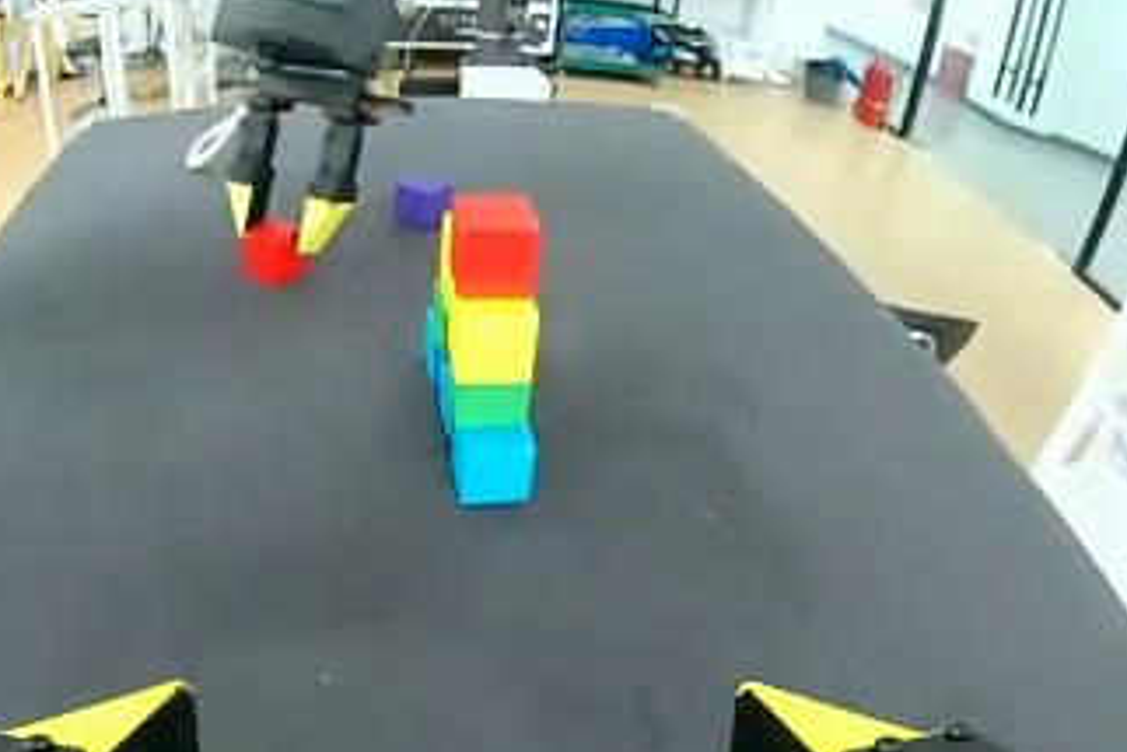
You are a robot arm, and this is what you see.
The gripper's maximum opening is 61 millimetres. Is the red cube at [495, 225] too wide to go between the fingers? No.
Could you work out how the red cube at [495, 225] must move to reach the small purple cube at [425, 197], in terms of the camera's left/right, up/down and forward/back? Left by 48 millimetres / up by 91 millimetres / forward by 237 millimetres.
